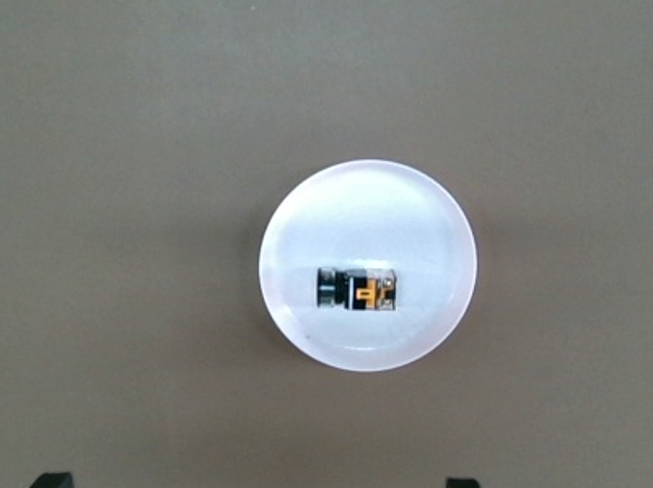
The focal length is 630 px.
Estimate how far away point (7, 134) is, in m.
0.533
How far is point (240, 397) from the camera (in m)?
0.583
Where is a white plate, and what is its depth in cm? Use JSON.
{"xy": [359, 213], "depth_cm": 54.1}
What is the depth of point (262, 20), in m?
0.512
